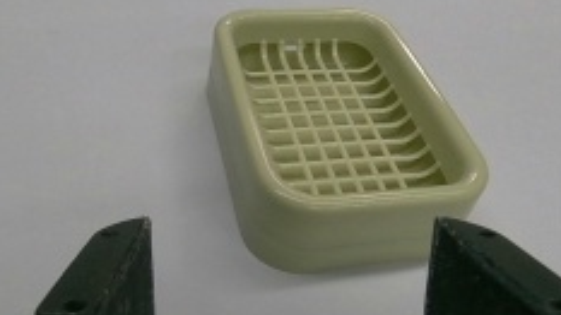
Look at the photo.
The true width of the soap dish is 92 mm.
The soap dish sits 220 mm from the camera.
